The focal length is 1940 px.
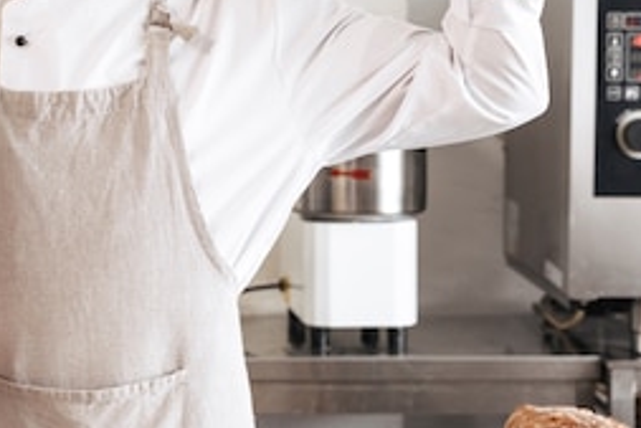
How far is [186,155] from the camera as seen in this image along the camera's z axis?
2.28 meters

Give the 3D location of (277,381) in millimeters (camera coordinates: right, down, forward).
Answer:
(-70, 268, 3144)

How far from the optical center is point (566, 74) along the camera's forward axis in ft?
10.4

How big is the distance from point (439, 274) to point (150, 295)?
5.20 feet

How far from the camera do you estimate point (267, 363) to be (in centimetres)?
313

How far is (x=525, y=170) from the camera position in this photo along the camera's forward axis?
11.5ft

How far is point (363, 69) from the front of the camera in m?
2.35

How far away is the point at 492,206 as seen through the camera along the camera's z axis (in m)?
3.78

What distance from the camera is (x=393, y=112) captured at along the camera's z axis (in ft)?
7.73

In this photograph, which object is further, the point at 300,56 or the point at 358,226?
the point at 358,226

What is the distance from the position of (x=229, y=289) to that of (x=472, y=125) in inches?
13.6

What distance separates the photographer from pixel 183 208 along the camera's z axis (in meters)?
2.28

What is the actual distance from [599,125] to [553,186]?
0.16 metres

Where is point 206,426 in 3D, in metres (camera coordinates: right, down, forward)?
(-0.13, 0.24, 2.24)

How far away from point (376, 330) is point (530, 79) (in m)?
1.12

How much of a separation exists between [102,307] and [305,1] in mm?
465

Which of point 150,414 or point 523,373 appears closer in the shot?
point 150,414

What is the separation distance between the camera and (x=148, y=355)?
2243 millimetres

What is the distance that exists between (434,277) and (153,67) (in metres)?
1.55

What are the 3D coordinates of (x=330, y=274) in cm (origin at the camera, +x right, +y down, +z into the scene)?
(2, 10, 322)

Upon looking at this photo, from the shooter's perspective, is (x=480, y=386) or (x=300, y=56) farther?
(x=480, y=386)
